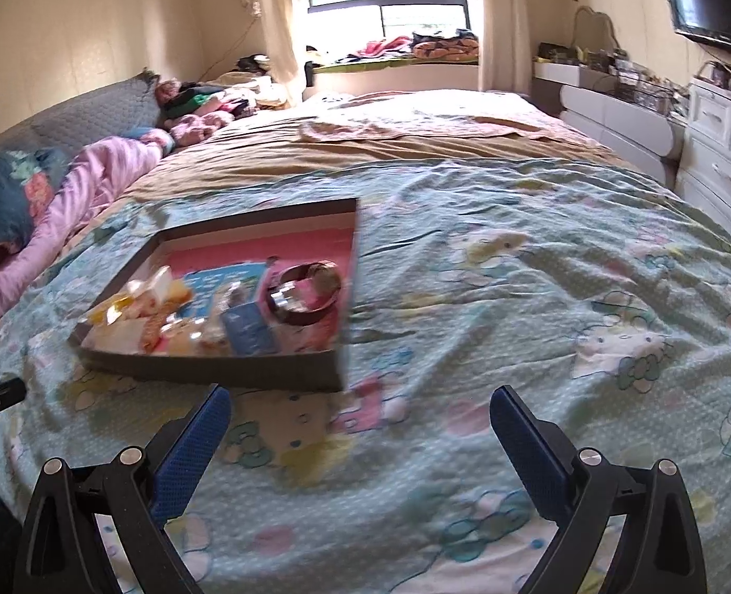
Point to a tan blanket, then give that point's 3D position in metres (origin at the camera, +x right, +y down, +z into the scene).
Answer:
[390, 144], at (0.055, -0.335, 0.650)

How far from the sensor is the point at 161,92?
1553 mm

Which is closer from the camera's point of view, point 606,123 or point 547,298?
point 547,298

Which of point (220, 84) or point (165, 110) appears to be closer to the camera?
point (165, 110)

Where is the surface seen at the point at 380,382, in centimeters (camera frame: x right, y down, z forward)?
(1.0, 5.7, 21.1)

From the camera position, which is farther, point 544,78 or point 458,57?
point 458,57

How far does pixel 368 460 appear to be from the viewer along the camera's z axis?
0.547ft

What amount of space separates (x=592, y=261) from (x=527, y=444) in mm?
273

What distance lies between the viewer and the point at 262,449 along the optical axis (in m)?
0.18

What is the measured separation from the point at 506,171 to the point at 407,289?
0.34m

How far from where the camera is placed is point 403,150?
59.3 cm

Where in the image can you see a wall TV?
(715,2)

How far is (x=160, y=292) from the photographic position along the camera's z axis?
0.29 m

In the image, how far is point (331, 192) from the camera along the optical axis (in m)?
0.47

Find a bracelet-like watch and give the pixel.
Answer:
(306, 290)

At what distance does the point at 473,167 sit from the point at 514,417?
494 mm

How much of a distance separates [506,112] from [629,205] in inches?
29.17

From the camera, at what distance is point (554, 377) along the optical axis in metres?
0.19

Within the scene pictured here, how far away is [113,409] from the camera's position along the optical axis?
20.5 cm

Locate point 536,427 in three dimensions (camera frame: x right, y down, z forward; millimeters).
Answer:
(51, 38, 80)
